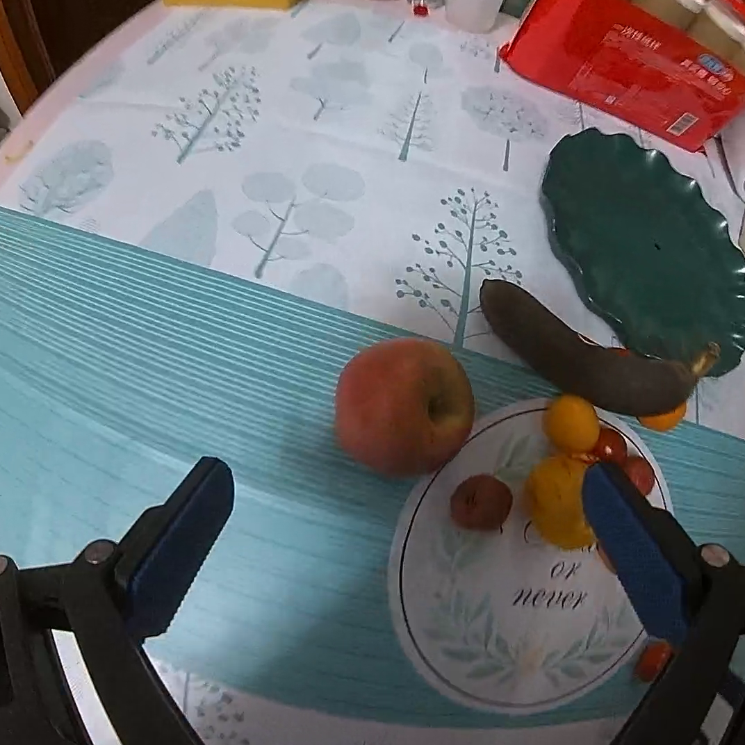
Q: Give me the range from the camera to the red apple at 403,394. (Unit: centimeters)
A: 18.2
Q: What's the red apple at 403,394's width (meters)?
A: 0.065
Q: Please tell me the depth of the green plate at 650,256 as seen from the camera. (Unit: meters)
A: 0.318
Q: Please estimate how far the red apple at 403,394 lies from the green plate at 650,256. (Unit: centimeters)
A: 27.0
